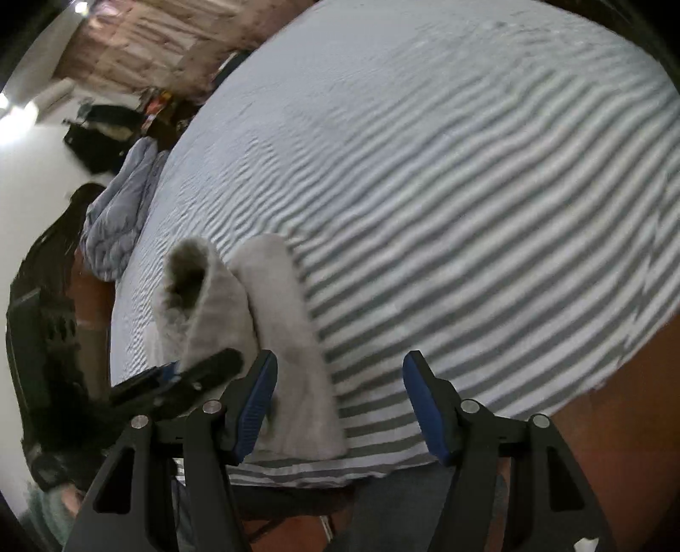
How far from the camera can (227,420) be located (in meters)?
0.070

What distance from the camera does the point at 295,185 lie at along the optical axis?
25.1cm

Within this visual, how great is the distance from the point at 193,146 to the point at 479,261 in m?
0.929

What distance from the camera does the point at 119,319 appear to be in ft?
2.736

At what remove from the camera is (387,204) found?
18.3 cm

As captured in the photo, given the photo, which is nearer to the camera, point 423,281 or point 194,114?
point 423,281

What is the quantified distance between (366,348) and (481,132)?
0.590 ft

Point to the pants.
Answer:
(281, 340)

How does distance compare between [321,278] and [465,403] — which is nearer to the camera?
[465,403]

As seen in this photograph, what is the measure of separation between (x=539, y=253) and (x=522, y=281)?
0.067 ft

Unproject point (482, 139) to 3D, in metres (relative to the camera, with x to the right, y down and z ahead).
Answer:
(0.106, -0.108, 0.146)

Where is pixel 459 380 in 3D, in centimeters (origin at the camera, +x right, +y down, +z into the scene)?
(6.9, 5.2, 13.0)

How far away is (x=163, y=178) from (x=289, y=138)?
1024mm

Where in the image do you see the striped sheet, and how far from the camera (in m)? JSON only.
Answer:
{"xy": [468, 212], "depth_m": 0.146}

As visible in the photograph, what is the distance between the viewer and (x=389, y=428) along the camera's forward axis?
5.72 inches

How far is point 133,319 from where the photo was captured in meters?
0.618

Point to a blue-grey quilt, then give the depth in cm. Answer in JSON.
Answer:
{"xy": [119, 212], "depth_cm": 83.6}

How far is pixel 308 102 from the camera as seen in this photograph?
11.49 inches

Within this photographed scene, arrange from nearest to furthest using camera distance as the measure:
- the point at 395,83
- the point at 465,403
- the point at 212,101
the point at 465,403
the point at 395,83
the point at 212,101

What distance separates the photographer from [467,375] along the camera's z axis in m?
0.128
